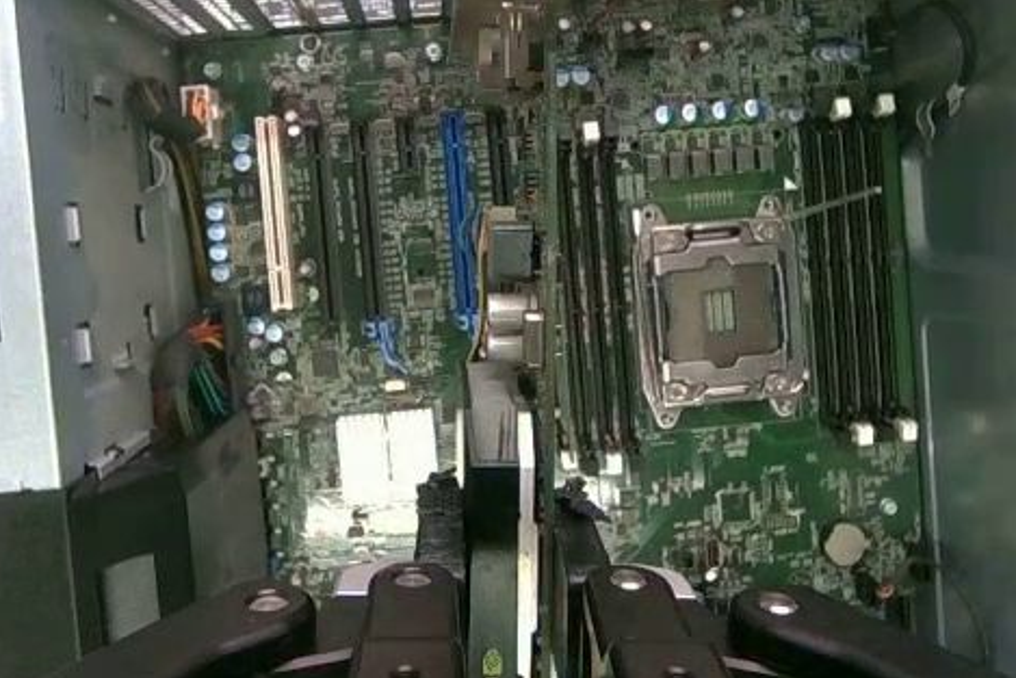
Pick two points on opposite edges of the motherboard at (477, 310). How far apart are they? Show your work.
Physical size ≈ 31.2 cm
Edge pixels: (227, 334), (905, 270)
Size in the image = √((905 − 227)² + (334 − 270)²) = 681 px
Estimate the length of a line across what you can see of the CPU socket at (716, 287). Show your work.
Physical size ≈ 8.2 cm
Edge pixels: (711, 224), (726, 401)
Size in the image = √((726 − 711)² + (401 − 224)²) = 178 px
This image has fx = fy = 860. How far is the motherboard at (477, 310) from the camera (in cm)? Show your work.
Distance from the camera = focal length × physical size ÷ size in the image = 860 × 31.2 ÷ 681 = 39.4 cm
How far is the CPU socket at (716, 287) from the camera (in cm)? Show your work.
Distance from the camera = focal length × physical size ÷ size in the image = 860 × 8.2 ÷ 178 = 39.6 cm
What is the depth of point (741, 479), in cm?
39.6
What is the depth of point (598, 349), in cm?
39.1
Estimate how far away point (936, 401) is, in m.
0.385
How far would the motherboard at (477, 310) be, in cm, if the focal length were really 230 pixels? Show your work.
Distance from the camera = focal length × physical size ÷ size in the image = 230 × 31.2 ÷ 681 = 10.5 cm
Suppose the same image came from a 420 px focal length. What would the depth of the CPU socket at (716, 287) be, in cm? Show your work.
Distance from the camera = focal length × physical size ÷ size in the image = 420 × 8.2 ÷ 178 = 19.3 cm
